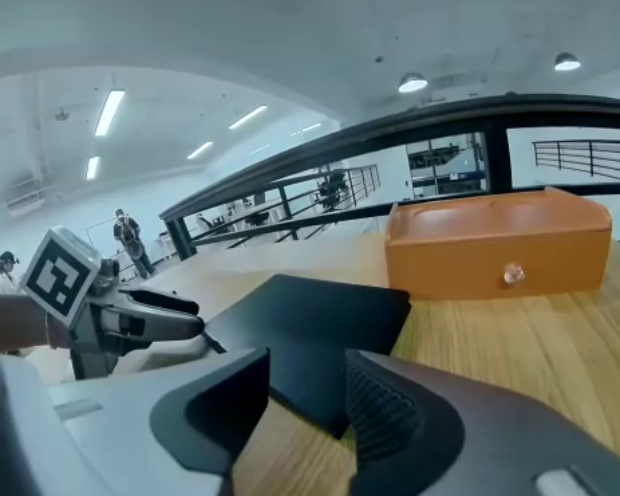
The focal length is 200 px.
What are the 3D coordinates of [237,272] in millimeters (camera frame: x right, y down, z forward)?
(-167, 57, 451)

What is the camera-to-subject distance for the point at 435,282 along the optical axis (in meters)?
0.185

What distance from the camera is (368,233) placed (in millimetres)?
462

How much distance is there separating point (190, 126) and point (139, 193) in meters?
2.398

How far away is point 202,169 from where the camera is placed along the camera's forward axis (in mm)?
5995

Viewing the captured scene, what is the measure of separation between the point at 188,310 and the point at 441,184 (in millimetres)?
7653

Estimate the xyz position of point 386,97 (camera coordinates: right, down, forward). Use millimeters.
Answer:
(2191, -4355, 4871)

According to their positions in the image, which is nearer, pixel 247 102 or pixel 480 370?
pixel 480 370

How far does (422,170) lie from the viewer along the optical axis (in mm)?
6065

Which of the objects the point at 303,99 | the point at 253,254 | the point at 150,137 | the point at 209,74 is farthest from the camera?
the point at 150,137

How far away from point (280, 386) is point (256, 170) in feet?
2.174

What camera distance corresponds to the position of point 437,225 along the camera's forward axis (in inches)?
8.05

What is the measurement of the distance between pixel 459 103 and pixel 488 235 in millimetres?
420

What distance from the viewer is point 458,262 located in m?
0.168

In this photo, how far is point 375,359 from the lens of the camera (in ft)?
0.260

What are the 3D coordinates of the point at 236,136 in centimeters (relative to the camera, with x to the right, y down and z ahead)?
(-212.6, -324.4, 526.4)

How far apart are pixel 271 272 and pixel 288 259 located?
61 mm

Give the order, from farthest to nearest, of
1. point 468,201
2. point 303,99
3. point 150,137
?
point 150,137 → point 303,99 → point 468,201

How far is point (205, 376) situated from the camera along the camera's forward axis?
0.062 metres

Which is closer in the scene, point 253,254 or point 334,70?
point 253,254

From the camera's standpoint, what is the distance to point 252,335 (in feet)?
0.572

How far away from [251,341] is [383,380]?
0.431 ft
